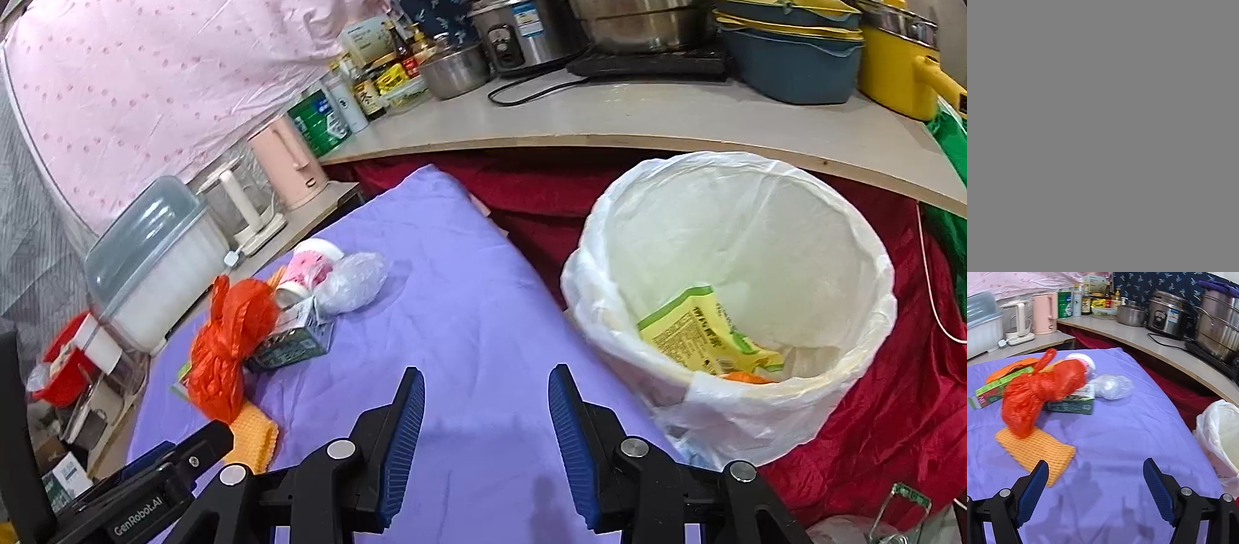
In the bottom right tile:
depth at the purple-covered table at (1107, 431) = 11 inches.
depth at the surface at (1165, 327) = 28 inches.
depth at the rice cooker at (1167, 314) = 26 inches.
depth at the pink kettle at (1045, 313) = 27 inches.
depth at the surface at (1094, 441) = 10 inches.
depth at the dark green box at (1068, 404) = 11 inches.
